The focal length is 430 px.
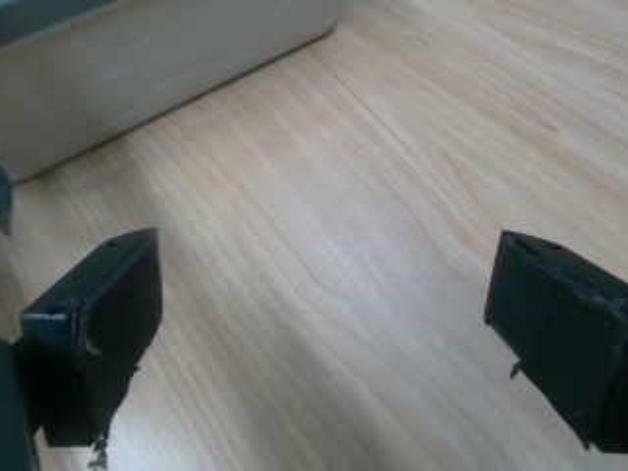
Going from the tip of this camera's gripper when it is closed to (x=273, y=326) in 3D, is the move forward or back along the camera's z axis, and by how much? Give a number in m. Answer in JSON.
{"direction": "forward", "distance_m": 0.065}

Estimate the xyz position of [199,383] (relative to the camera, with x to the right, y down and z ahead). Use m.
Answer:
(-0.045, 0.058, 0.165)

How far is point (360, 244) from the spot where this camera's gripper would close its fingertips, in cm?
8.8

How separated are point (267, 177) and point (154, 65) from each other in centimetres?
8.4

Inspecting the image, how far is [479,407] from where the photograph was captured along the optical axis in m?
0.16

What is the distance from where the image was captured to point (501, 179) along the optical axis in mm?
218

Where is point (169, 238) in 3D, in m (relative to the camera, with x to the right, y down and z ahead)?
(-0.069, 0.001, 0.201)

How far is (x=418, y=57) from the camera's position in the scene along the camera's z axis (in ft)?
0.89

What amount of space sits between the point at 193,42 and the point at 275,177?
0.280 feet

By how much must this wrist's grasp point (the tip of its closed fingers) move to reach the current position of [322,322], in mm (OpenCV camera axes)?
(3, 30, 66)

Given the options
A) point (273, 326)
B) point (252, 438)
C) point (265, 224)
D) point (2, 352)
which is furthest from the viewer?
point (265, 224)

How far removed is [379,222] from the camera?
0.672 feet

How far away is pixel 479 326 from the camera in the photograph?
0.18m

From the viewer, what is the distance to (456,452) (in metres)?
0.15

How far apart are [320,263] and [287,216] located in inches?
1.20

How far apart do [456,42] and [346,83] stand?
8.0cm

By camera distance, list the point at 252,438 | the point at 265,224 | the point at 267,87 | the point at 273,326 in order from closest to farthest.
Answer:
the point at 252,438
the point at 273,326
the point at 265,224
the point at 267,87

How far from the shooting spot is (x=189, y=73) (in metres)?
0.23

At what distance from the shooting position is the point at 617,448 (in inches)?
2.82

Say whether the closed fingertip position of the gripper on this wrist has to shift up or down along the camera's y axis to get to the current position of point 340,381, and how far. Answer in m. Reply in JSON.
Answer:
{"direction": "down", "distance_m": 0.050}

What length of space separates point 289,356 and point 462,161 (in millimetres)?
133

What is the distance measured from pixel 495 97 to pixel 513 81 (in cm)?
1.9

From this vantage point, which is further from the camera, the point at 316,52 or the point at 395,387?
the point at 316,52

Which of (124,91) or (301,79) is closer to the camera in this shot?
(124,91)

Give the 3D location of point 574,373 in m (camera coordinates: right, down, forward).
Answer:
(0.044, 0.023, 0.075)

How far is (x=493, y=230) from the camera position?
0.20 meters

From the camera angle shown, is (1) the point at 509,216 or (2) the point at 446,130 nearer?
(1) the point at 509,216
